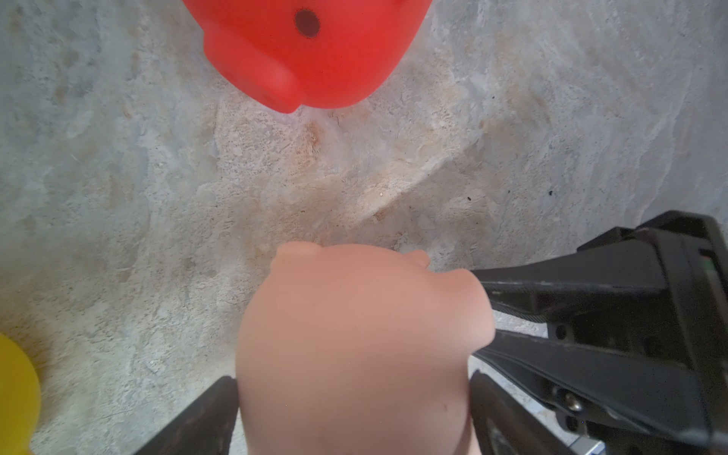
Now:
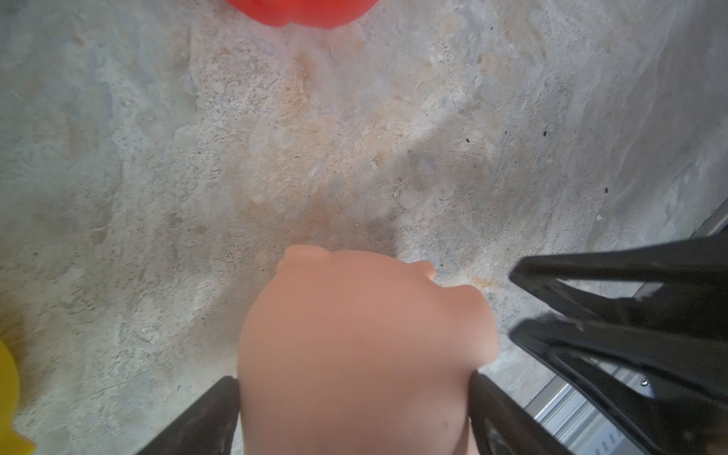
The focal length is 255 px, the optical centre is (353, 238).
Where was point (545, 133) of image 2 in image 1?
[551, 193]
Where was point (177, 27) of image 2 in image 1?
[207, 103]
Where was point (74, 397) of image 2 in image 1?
[85, 420]
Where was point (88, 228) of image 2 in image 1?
[116, 268]
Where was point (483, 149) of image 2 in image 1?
[485, 207]
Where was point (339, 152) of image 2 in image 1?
[342, 207]
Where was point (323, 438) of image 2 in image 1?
moved
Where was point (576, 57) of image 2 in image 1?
[583, 121]
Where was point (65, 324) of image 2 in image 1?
[86, 352]
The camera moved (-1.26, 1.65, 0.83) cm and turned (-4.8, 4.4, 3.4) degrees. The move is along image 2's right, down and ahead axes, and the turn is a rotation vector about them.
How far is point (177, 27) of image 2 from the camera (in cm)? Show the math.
Same point in image 1: (207, 103)
Lens distortion: small, but non-square pixels can throw off triangulation
Depth by eye ≈ 11.8 cm
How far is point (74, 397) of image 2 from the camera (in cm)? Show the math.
Same point in image 1: (85, 420)
Lens distortion: small, but non-square pixels can throw off triangulation
Depth by eye ≈ 13.2 cm
